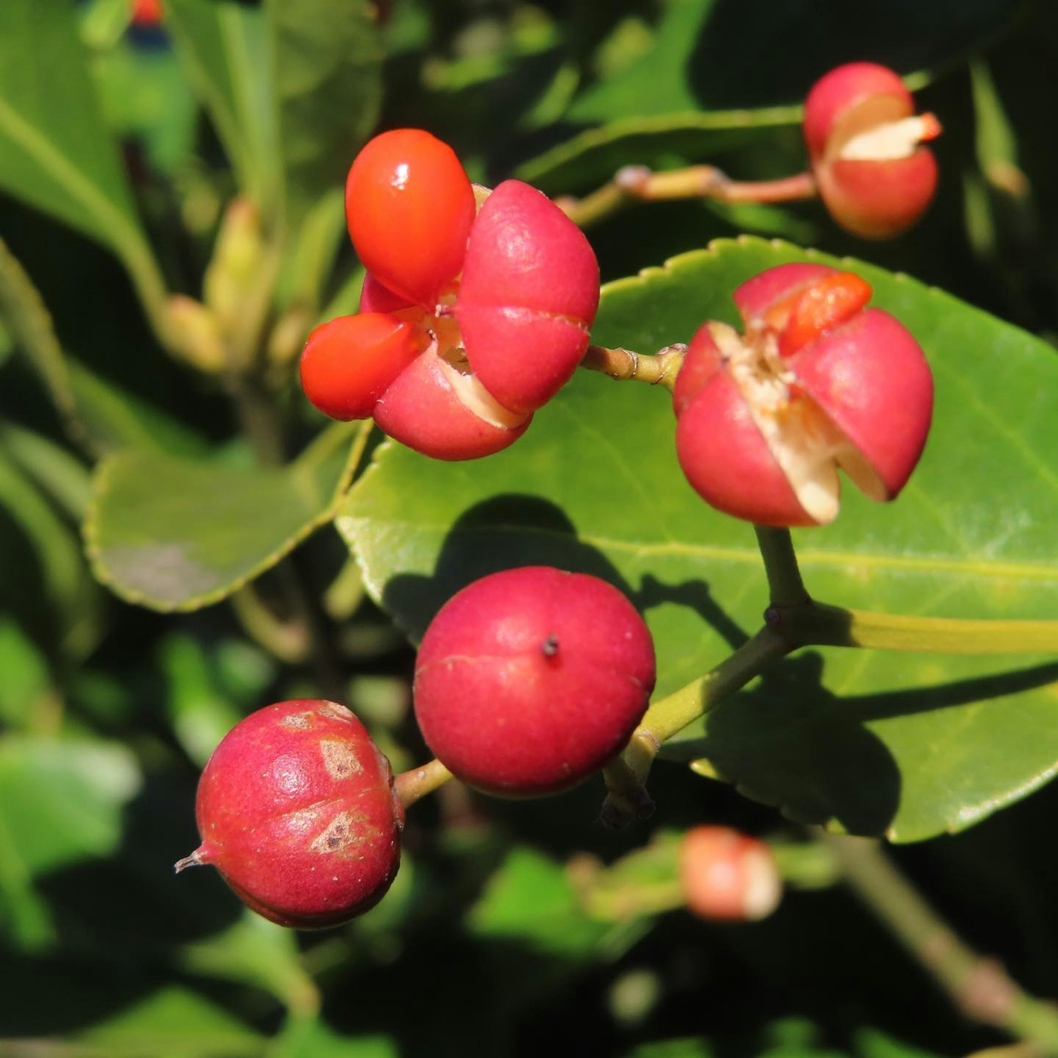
Query: depth from camera for the unopened pink berry at (531,680)
(in centimetres) Round it. Number only.
Result: 7
Query: Depth to the green leaf at (210,518), please. (in centimetres) Round it. Number only.
Result: 10
Query: How far are the pink fruit on branch at (458,301) and the green leaf at (210,518) from each other? (in centimetres) Round it. Number only.
Result: 4
